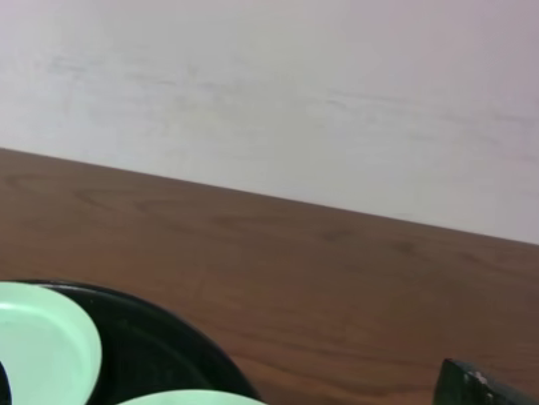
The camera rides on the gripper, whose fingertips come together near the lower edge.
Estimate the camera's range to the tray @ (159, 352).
About 13.2 inches
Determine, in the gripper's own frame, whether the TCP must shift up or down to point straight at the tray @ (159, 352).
Down
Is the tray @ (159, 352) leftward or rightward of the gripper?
Left
